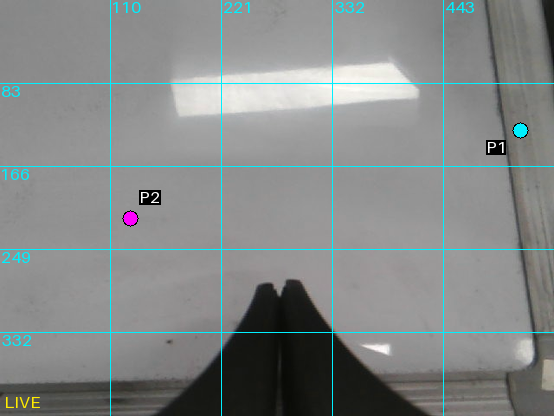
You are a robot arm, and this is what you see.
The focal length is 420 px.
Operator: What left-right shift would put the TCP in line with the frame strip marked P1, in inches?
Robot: right 3.5
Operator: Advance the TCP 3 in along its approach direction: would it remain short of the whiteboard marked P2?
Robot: no
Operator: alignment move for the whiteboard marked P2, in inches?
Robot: left 2.2, up 0.4
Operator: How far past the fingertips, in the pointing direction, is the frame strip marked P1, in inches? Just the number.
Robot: 2.2
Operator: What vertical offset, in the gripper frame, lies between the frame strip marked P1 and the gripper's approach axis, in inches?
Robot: up 1.5
